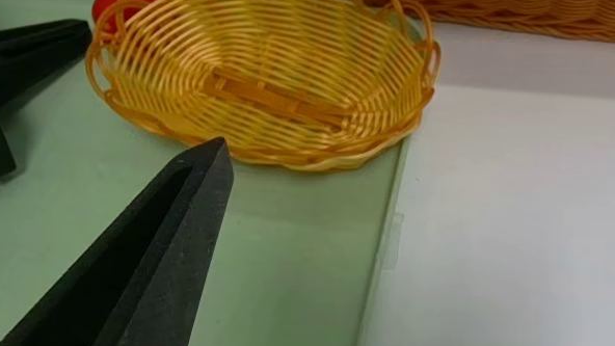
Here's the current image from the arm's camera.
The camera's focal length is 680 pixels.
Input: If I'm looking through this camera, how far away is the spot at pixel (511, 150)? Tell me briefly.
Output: Roughly 350 millimetres.
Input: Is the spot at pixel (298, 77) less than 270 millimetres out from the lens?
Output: no
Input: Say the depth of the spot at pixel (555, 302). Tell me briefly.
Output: Roughly 303 millimetres from the viewpoint.
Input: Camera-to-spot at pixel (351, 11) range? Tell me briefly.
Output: 365 millimetres, roughly.
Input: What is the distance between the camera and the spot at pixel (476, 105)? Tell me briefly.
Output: Maybe 370 millimetres.
